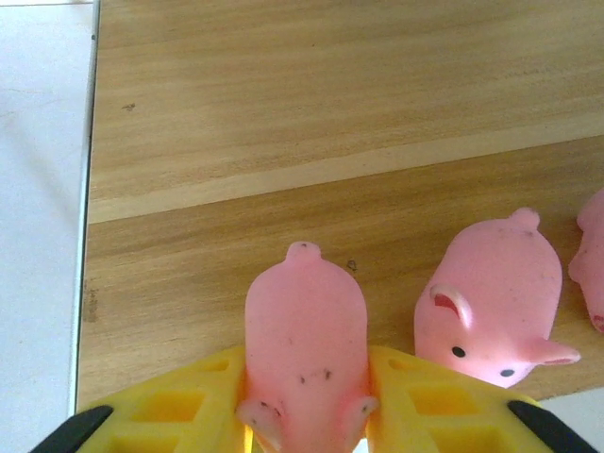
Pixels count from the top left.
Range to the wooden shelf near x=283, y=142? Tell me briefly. I'd estimate 136 millimeters.
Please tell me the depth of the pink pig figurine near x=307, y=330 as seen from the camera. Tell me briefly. 75 millimeters, roughly.
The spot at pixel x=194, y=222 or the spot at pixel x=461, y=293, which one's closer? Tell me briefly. The spot at pixel x=461, y=293, by the look of it.
